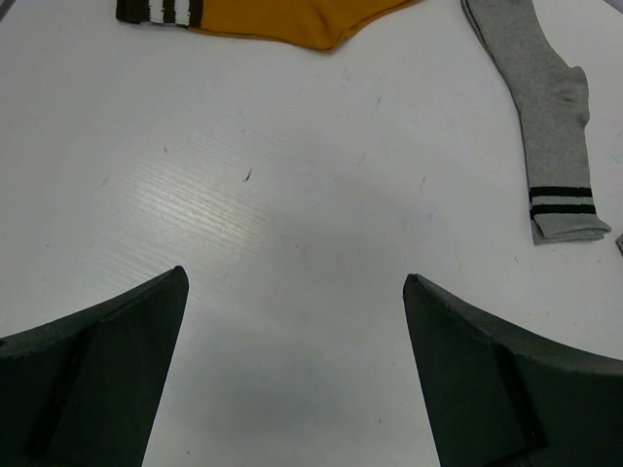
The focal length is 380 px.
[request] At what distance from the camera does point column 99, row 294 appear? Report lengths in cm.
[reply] 29.0
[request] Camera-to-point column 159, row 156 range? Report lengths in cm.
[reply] 31.0
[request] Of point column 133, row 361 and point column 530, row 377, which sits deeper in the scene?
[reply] point column 133, row 361
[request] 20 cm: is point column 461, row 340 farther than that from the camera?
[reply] No
